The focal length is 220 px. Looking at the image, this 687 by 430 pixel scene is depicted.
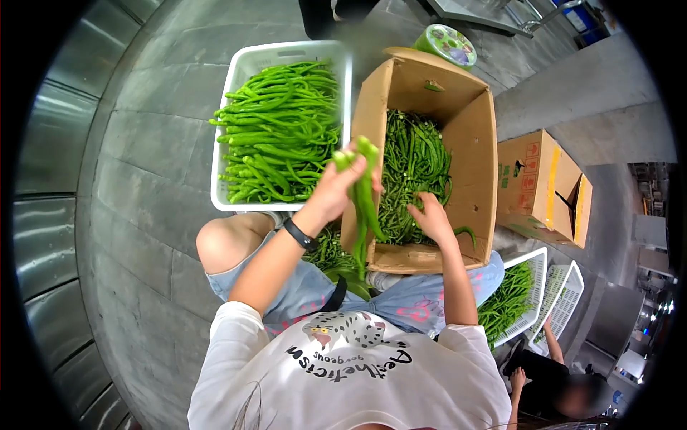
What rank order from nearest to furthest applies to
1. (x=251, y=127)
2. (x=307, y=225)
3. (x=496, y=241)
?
1. (x=307, y=225)
2. (x=251, y=127)
3. (x=496, y=241)

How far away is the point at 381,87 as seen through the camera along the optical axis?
442 mm

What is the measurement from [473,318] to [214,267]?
50.5 cm

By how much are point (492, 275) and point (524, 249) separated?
71.1 centimetres

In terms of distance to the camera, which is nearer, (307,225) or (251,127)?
(307,225)

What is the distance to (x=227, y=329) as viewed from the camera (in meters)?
0.252

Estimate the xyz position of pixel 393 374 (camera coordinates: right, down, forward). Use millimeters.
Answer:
(65, 220, 255)

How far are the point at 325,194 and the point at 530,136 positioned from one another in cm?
78.6

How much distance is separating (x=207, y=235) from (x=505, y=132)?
3.483ft

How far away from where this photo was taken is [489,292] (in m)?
0.493

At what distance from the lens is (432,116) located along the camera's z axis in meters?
0.758

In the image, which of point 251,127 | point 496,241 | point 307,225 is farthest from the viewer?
point 496,241

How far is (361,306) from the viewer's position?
0.511 metres

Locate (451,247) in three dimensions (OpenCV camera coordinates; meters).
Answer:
(0.199, 0.051, 0.392)

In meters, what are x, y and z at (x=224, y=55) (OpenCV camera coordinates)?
(-0.627, -0.831, 0.730)

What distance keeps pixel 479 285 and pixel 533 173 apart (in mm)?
406

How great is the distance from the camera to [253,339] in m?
0.264

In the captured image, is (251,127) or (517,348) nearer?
(251,127)

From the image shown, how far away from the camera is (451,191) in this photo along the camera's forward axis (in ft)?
2.368

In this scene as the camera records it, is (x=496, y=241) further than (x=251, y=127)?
Yes

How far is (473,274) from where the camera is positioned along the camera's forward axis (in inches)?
20.37

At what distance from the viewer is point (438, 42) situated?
0.585 meters

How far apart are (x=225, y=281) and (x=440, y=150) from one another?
0.798 meters
